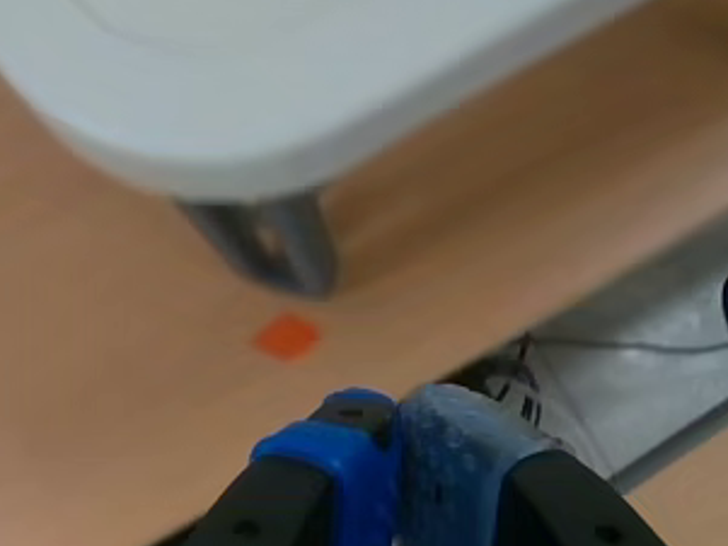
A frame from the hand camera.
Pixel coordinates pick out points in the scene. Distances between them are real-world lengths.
**Calculate the distance from the spot at 676,375 to the spot at 359,515.**
94.1 centimetres

**Find which of the spot at 143,407 and the spot at 359,515 lies farther from the camera.**
the spot at 143,407

**How far from the camera would you say the spot at 676,375 is?**
99.3 centimetres

**What's the additional depth of the spot at 151,373 compared with the spot at 255,189?**
20.2 centimetres

**Find the depth of the spot at 714,216.**
41.8 centimetres

